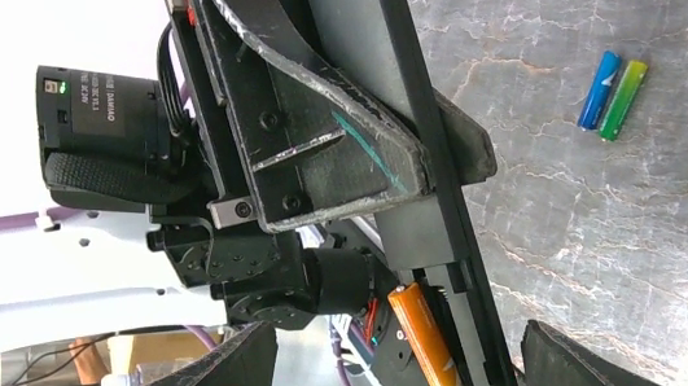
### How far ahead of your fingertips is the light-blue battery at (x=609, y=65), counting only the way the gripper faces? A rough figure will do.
19 centimeters along the approach axis.

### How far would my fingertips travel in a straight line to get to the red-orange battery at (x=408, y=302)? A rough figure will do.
1 centimeter in a straight line.

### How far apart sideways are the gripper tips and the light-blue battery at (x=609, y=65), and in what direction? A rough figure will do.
For the light-blue battery at (x=609, y=65): 12 centimeters to the right.

